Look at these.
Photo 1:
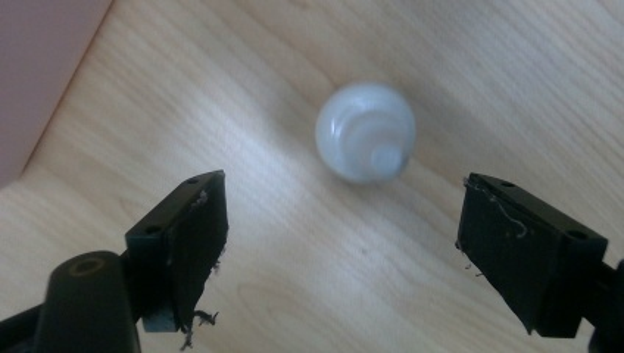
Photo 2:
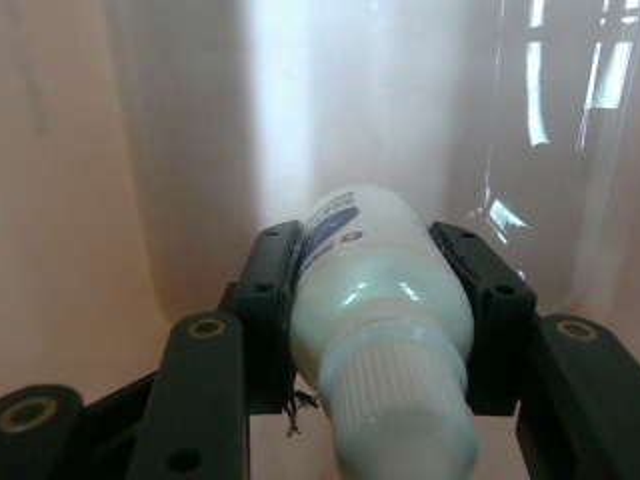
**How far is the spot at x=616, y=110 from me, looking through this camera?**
Approximately 123 millimeters.

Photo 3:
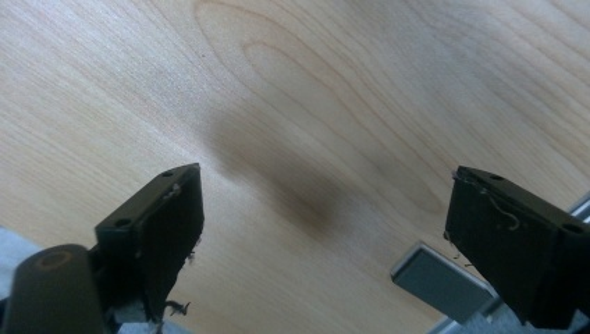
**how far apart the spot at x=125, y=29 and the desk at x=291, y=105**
Approximately 65 millimeters.

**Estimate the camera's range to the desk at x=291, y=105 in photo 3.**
Approximately 117 millimeters.

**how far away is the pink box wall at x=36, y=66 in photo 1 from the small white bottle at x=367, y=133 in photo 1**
Approximately 140 millimeters.

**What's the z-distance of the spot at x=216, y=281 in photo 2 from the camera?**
Approximately 145 millimeters.

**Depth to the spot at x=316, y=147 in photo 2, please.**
Approximately 128 millimeters.

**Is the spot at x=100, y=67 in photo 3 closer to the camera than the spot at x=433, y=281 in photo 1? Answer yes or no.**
Yes.

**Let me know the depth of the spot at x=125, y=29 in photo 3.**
Approximately 108 millimeters.

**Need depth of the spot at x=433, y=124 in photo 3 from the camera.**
Approximately 120 millimeters.

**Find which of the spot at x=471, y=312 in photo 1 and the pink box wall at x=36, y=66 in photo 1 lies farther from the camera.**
The spot at x=471, y=312 in photo 1.

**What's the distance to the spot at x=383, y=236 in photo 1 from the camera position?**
Approximately 160 millimeters.

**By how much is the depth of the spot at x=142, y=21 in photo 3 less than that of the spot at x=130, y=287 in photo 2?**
34 millimeters.

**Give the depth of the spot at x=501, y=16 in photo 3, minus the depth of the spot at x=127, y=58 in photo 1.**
-35 millimeters.

